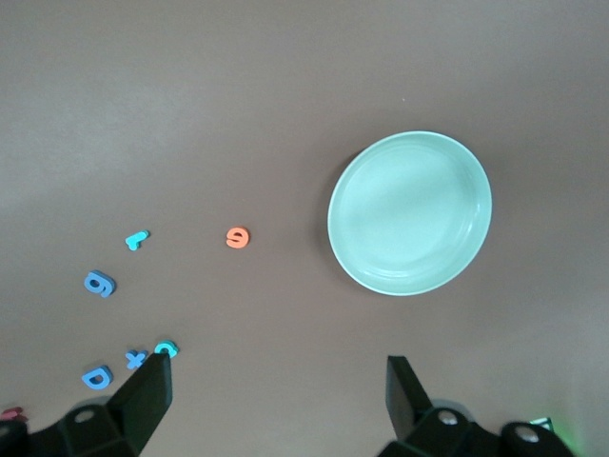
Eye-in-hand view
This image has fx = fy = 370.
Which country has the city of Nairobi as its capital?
Nairobi is the capital of Kenya.

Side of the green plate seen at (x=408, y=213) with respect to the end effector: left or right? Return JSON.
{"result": "right"}

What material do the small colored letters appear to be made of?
Plastic or foam

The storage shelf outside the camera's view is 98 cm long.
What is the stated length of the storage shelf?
98 cm

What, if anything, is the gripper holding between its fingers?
The gripper does not appear to be holding anything between its fingers.

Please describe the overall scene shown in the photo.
A round turquoise plate rests on a plain grayish-brown surface. Several small, colorful letter-shaped pieces are scattered to its left. Two black gripper fingers extend into view from the bottom edge.

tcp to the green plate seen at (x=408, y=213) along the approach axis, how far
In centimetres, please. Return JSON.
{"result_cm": 29.2}

